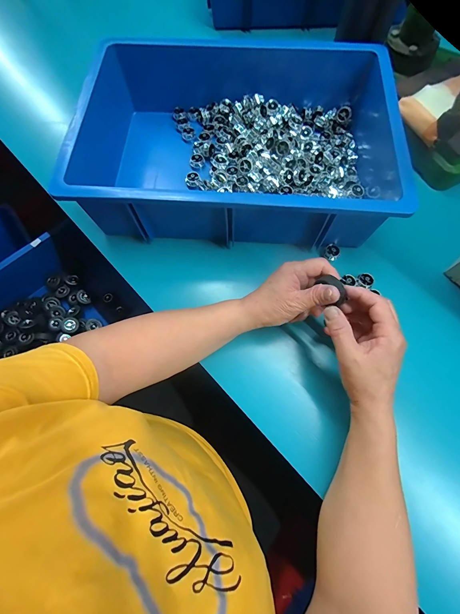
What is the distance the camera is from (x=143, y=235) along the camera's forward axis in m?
0.424

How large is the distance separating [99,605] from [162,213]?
362 millimetres

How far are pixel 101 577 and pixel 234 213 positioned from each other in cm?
33.9

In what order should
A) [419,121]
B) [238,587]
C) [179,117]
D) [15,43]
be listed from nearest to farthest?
[238,587]
[419,121]
[179,117]
[15,43]

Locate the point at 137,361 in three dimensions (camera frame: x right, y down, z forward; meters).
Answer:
(-0.105, 0.062, 0.323)

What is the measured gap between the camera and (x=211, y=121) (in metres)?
0.520

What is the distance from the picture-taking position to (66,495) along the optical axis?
17.6cm

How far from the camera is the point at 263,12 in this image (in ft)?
2.041

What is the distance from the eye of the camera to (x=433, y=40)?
0.529 m

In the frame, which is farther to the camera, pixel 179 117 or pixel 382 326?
pixel 179 117

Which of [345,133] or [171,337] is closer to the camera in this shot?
[171,337]

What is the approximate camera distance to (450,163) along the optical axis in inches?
18.28

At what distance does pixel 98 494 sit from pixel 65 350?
146mm

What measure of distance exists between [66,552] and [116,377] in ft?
0.585

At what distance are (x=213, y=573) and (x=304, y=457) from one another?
0.169 m

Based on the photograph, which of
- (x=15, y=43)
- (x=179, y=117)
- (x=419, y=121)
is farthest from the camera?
(x=15, y=43)

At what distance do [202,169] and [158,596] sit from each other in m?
0.513

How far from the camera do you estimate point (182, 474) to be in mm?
279

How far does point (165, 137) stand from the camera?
20.60 inches

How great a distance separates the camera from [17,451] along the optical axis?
0.180m

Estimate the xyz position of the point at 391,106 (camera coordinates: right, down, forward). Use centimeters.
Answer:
(23.1, -28.6, 40.5)

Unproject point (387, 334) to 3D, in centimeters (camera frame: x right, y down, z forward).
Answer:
(16.1, 2.8, 29.1)

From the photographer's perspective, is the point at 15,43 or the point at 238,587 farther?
the point at 15,43
